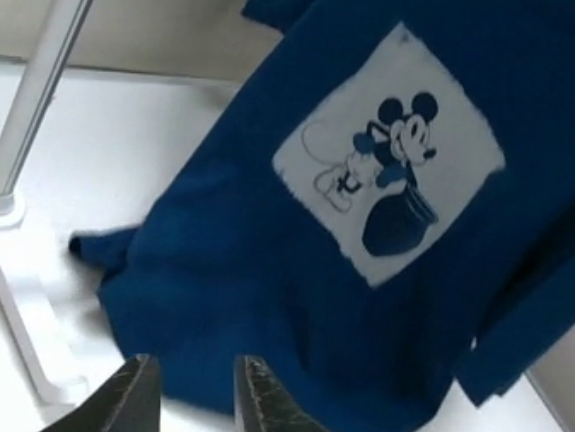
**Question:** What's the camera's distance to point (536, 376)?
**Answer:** I'd estimate 87.5cm.

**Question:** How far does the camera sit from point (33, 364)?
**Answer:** Close to 47.1cm.

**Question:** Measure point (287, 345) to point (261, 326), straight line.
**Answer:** That's roughly 3.1cm.

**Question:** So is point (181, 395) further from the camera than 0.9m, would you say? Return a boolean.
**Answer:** false

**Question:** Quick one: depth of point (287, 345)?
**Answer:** Point (287, 345) sits about 62.4cm away.

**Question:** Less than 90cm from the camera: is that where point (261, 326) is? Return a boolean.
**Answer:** true

